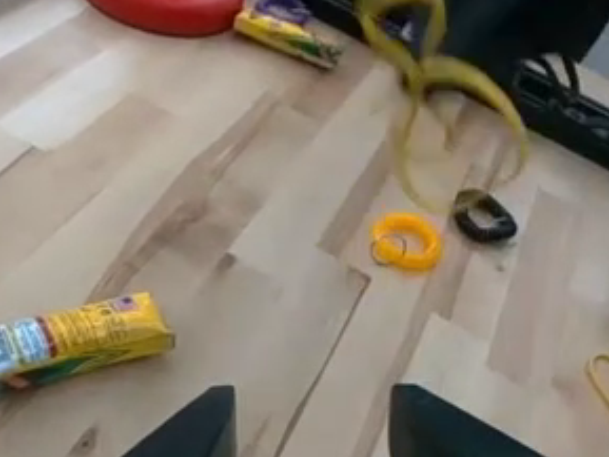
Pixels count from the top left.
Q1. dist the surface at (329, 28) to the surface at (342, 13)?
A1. 1.8 cm.

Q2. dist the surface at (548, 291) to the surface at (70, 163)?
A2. 34.3 cm.

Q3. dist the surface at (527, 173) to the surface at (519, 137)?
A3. 4.8 cm.

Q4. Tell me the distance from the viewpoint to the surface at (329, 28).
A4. 66.6 cm.

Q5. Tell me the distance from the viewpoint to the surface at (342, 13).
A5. 66.8 cm.

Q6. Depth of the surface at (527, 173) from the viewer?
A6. 60.2 cm.

